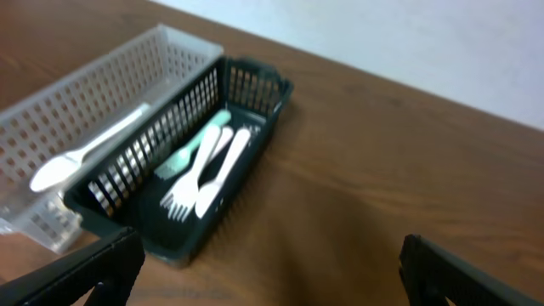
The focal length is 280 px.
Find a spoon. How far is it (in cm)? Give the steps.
Location: (63, 165)
Opposite edges: (30, 189), (148, 105)
Size in pixels = sqrt((148 - 30)^2 + (189 - 105)^2) = 145 px
Real size: about 18.7 cm
Depth = focal length * real size / size in pixels = 280 * 18.7 / 145 = 36.1 cm
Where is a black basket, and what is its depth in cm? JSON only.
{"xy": [116, 195], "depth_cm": 29.9}
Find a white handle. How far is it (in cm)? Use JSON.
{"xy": [242, 135], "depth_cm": 41.7}
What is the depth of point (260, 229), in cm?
33.8
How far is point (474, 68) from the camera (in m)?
0.53
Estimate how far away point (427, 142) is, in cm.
48.9
